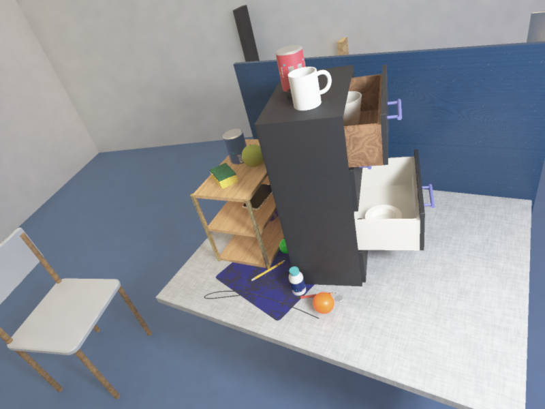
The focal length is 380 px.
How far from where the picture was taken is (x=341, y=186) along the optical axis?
1000 mm

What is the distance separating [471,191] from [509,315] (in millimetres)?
560

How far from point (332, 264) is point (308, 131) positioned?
45.9 cm

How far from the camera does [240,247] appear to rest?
4.852 feet

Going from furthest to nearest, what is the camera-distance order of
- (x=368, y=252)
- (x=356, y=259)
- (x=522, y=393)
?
(x=368, y=252), (x=356, y=259), (x=522, y=393)

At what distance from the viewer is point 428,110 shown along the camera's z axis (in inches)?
53.01

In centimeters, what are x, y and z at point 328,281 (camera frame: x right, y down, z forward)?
(18.3, 25.2, 124.3)

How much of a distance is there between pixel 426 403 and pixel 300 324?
0.92 metres

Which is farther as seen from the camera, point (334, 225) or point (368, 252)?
point (368, 252)

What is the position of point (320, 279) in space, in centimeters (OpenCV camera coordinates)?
(15.7, 24.4, 124.4)

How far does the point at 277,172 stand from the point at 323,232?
0.24 meters

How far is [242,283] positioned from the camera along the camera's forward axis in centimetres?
134.1

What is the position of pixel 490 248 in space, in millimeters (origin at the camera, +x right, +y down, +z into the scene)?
(704, 142, 1231)

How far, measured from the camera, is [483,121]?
50.47 inches

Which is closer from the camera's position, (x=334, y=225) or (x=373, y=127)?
(x=373, y=127)

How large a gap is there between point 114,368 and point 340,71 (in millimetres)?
2004

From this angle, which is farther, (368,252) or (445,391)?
(368,252)

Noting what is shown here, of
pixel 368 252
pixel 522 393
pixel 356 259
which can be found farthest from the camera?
pixel 368 252

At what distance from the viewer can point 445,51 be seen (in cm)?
120.6

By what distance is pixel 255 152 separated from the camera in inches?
51.09

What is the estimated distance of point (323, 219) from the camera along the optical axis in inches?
42.72

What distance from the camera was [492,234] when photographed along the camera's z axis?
1277 mm

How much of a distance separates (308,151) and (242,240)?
0.65 metres
